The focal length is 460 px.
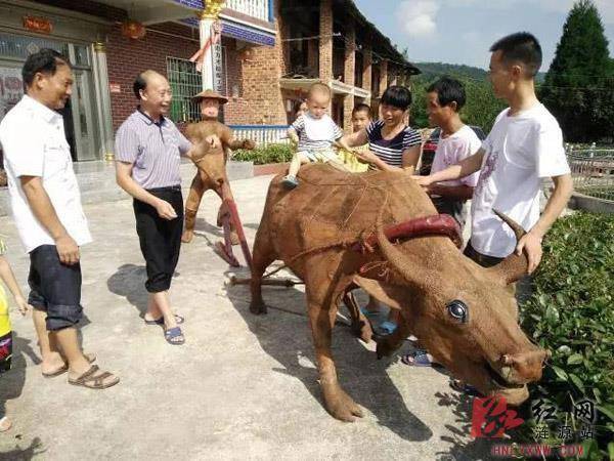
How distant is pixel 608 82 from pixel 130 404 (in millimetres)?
40294

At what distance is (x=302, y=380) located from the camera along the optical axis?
10.4ft

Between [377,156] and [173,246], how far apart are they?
1878mm

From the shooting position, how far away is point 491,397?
1965 millimetres

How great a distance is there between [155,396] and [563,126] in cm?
3855

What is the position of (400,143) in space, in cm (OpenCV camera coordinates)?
(79, -73, 388)

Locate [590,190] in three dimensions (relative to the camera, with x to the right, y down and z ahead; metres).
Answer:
(7.13, -1.01, 11.53)

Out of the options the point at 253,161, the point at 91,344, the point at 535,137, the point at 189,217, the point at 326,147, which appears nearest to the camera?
the point at 535,137

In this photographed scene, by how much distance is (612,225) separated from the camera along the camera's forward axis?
4.77 meters

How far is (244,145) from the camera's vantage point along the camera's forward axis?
223 inches

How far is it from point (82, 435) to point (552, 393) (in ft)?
8.42

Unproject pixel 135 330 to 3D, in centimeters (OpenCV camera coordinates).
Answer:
(-146, 85, 390)

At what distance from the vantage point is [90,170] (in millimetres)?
9703

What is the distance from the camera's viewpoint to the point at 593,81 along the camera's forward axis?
34.5m

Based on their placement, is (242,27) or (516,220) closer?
(516,220)

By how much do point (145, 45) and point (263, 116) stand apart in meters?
6.51

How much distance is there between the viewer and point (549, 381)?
2406 millimetres

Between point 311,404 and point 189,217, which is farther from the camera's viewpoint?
point 189,217

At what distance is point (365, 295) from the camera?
4957 mm

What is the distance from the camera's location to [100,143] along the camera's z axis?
38.2 ft

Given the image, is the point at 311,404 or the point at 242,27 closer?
the point at 311,404

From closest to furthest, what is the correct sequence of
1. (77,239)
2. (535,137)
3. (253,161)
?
(535,137) → (77,239) → (253,161)

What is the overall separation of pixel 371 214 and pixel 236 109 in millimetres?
14594
